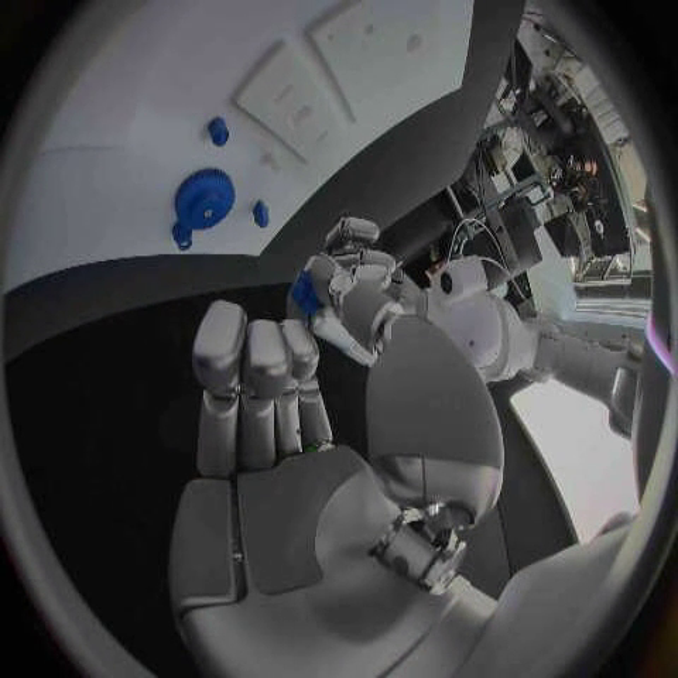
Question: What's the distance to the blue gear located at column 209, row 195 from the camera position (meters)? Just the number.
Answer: 0.132

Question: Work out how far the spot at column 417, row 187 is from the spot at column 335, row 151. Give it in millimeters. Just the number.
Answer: 321

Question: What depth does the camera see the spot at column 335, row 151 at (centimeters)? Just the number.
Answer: 19.0

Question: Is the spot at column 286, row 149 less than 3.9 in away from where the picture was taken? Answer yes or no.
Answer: no

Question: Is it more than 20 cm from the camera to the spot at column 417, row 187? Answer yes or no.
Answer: yes

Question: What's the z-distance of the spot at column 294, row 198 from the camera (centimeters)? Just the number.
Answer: 23.9

